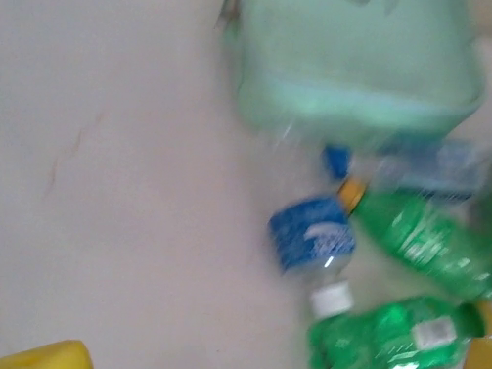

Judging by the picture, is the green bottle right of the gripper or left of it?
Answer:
right
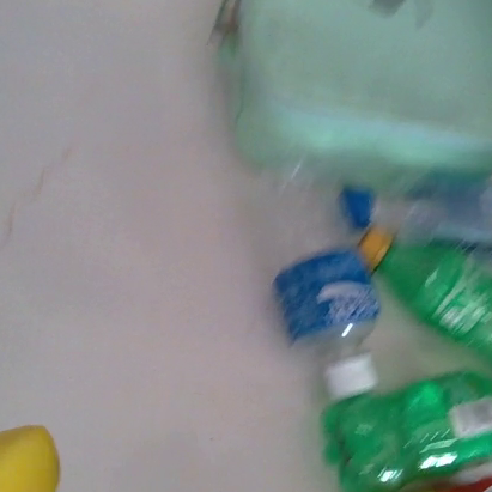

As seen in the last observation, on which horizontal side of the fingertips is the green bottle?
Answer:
right
